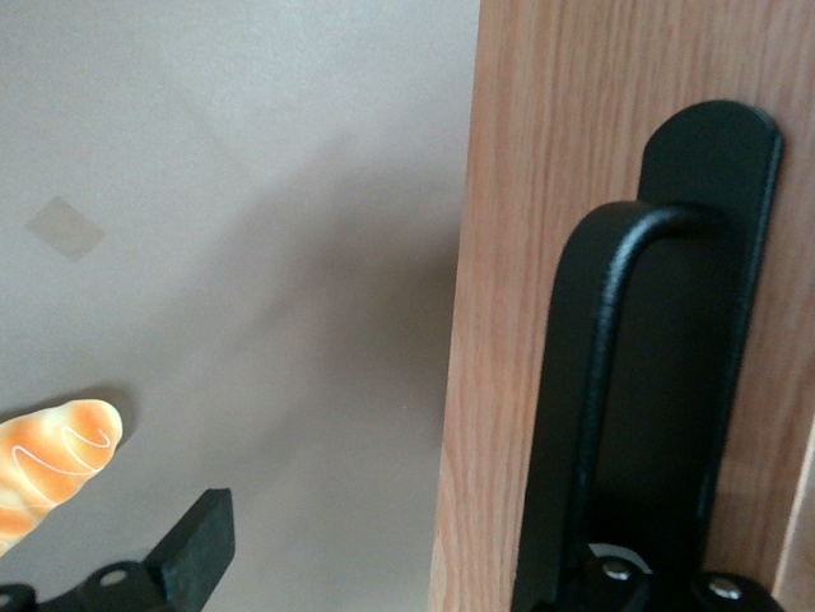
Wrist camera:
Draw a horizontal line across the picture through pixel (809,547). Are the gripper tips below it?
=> No.
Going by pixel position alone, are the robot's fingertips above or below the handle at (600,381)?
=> Below.
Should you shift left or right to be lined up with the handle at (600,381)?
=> Right.
